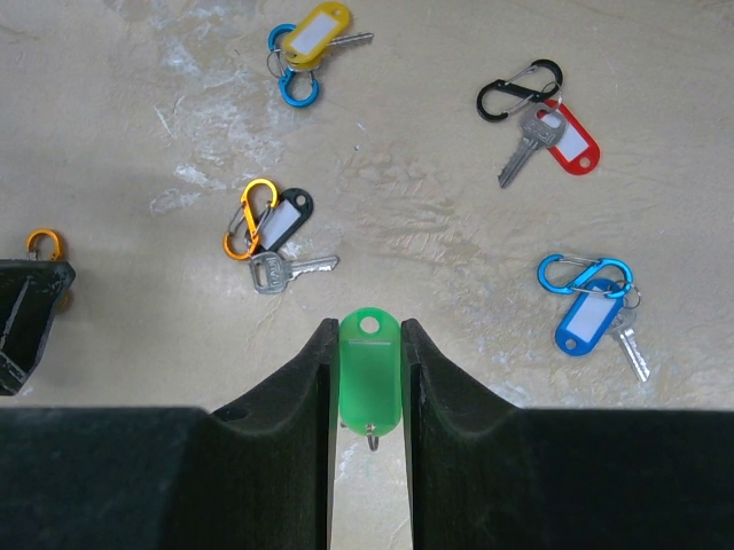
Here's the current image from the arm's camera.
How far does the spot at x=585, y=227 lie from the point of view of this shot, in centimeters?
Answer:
25.9 cm
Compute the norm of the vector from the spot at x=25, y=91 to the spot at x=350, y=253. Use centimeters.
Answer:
23.2 cm
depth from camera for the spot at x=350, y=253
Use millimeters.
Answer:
268 mm
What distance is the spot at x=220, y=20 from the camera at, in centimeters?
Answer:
27.3 cm
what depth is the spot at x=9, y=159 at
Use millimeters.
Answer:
283 mm
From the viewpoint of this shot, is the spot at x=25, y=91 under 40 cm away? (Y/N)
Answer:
Y
